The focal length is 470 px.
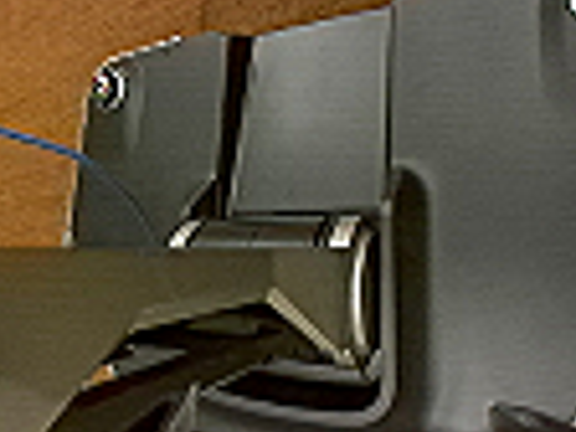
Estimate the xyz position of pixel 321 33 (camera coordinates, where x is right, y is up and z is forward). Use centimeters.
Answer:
(3.8, 21.0, 53.3)

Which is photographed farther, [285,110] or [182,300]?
[285,110]

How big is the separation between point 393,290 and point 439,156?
0.127m

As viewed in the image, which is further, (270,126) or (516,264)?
(270,126)

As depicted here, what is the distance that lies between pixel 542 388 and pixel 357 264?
0.171 meters

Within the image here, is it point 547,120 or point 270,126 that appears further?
point 270,126

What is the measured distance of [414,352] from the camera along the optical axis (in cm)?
38.6

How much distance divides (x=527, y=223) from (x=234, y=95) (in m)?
0.334

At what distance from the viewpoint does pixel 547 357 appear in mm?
359

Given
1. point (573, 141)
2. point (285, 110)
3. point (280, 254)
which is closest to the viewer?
point (280, 254)

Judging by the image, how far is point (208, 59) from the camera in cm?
54.2

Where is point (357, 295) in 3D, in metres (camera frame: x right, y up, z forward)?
(0.050, -0.058, 0.339)

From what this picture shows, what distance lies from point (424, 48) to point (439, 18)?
0.103ft

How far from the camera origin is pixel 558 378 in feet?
1.162

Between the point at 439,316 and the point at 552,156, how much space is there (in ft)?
0.516

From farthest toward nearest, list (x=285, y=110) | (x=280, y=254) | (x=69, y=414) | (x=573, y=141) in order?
1. (x=285, y=110)
2. (x=573, y=141)
3. (x=280, y=254)
4. (x=69, y=414)

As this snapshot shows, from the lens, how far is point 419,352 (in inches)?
15.01

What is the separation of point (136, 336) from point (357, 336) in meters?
0.164

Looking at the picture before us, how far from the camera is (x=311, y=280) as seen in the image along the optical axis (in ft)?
0.997

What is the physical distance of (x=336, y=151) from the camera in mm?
486

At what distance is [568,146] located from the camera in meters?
0.374

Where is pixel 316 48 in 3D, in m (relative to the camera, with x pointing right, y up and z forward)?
(0.032, 0.193, 0.533)

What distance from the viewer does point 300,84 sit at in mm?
528
